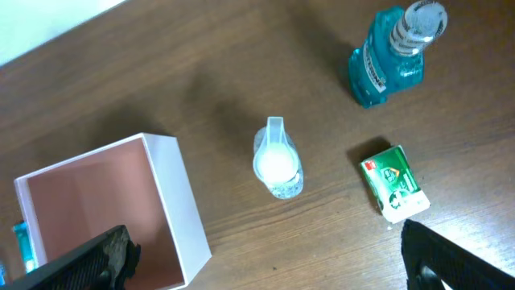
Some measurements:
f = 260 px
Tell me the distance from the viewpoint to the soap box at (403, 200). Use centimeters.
About 32.7 cm.
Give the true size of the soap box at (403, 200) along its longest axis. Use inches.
around 3.4 in
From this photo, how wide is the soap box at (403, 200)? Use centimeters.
Something like 5.3 cm.
